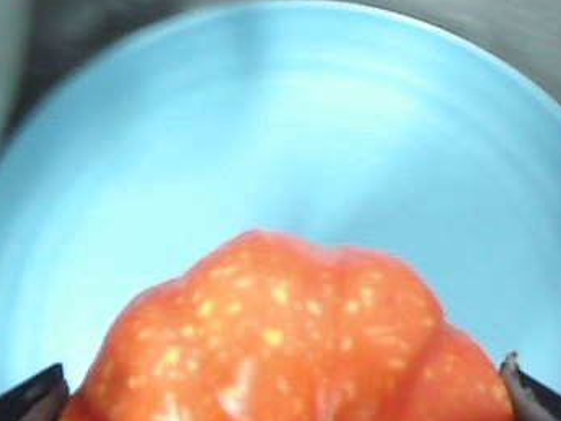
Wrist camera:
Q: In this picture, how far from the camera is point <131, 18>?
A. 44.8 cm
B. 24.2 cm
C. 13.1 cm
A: B.
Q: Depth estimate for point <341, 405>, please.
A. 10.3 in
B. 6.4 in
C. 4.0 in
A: C.
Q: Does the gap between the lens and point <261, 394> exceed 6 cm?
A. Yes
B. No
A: A.
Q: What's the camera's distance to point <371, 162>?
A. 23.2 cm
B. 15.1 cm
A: A.
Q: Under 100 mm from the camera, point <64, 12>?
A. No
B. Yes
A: A.
